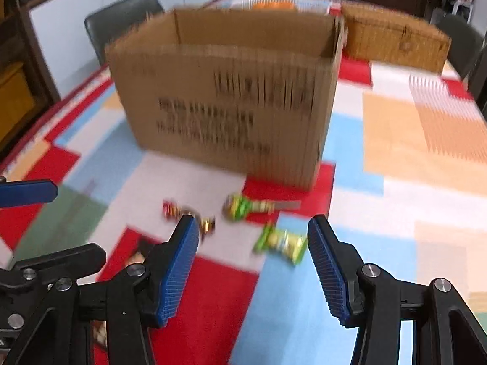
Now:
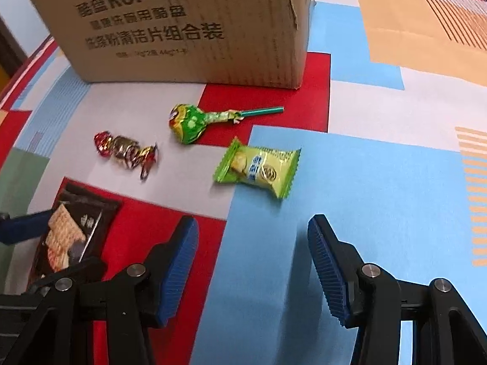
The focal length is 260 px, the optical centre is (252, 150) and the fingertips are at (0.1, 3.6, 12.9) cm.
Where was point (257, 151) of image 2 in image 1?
[283, 234]
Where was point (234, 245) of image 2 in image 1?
[264, 288]
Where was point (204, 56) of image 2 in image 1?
[252, 161]
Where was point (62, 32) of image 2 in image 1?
[136, 109]
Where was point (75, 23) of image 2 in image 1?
[152, 108]
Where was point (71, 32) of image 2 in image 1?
[145, 112]
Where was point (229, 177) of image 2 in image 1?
[264, 248]
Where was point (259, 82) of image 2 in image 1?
[286, 183]
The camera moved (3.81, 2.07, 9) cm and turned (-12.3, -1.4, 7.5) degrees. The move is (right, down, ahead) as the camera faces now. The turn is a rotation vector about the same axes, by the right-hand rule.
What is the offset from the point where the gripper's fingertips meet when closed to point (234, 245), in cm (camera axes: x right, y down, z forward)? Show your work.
Match in image 1: (264, 288)
Lens distortion: too large to triangulate
Depth ≈ 13.3 cm
Right of the camera ≈ -1.0 cm
Down from the camera ≈ 5.1 cm
Offset = (right, down, depth) - fingertips = (-1.0, 5.1, 13.3) - (0.1, 3.6, 12.9) = (-1.1, 1.5, 0.4) cm
Between the fingers? maybe
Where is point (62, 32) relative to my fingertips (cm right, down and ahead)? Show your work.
Match in image 1: (136, 109)
Lens distortion: too large to triangulate
Depth ≈ 17.1 cm
Right of the camera ≈ -17.4 cm
Down from the camera ≈ -10.8 cm
Offset = (right, down, depth) - fingertips = (-17.4, -10.8, 17.1) - (0.1, 3.6, 12.9) = (-17.5, -14.4, 4.2) cm
Between the fingers? no
